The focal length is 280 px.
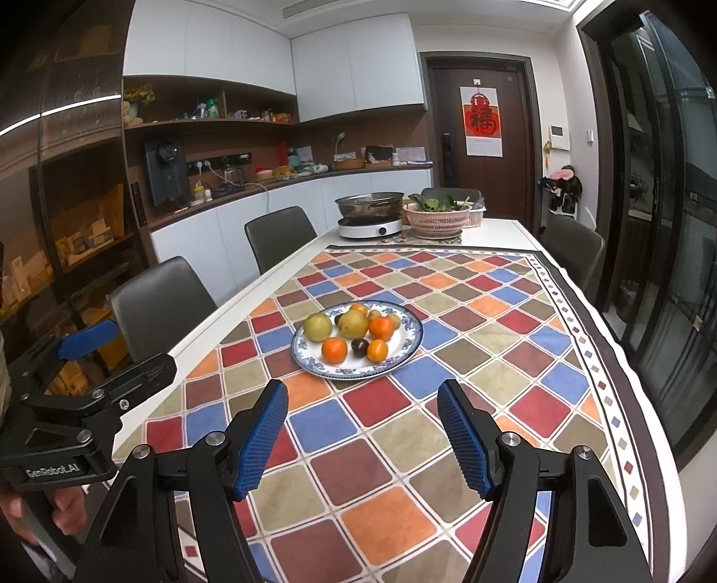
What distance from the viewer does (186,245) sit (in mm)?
993

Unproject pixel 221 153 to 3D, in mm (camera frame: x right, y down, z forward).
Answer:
(-977, -1077, 1513)

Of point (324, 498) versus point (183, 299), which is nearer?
point (324, 498)

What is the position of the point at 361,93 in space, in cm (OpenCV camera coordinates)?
(-0.9, -162.6, 162.2)

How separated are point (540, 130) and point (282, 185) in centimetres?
210.3

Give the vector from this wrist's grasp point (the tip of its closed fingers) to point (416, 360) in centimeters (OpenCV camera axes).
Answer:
(8.0, 4.0, 27.2)

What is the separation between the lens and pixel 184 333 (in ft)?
2.72

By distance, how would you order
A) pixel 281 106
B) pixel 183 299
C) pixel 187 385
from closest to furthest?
pixel 187 385, pixel 183 299, pixel 281 106

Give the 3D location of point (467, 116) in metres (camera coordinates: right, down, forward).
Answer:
(0.913, -1.683, 1.858)

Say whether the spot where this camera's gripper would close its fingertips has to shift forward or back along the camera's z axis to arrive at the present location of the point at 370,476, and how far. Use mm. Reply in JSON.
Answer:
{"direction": "forward", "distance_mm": 119}

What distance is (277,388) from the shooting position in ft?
0.36

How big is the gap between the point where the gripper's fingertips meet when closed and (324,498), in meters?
0.19

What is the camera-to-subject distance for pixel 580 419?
0.25 metres

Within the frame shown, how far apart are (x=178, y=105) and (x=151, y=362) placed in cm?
187.8

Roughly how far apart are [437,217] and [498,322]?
492 mm

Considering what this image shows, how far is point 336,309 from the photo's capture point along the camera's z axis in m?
0.54

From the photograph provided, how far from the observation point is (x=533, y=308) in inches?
18.82

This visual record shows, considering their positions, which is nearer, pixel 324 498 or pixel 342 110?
pixel 324 498

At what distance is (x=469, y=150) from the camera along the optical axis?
201.7cm

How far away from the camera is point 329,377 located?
37.0 centimetres

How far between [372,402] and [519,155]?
2.54 meters

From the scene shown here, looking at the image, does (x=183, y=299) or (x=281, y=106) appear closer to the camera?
(x=183, y=299)

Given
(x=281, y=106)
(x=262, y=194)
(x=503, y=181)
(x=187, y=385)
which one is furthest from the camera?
(x=503, y=181)

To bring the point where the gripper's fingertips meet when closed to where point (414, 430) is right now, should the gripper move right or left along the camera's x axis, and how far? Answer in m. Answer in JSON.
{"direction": "right", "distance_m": 0.058}

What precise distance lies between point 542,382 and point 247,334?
523 mm

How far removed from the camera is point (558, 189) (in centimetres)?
156.0

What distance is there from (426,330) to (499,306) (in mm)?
170
